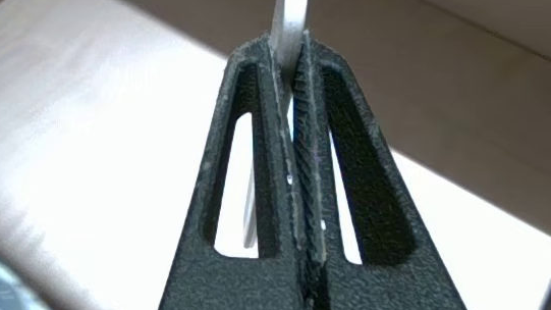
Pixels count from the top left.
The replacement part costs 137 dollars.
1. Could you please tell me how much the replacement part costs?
The replacement part costs 137 dollars.
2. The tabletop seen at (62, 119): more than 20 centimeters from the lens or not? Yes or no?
Yes
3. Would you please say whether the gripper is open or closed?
The gripper's fingers are closed together, pinching something thin.
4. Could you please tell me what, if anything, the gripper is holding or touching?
A thin, silvery metal object
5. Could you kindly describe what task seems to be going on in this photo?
The gripper seems to be picking up or moving a thin metal object above a white surface.
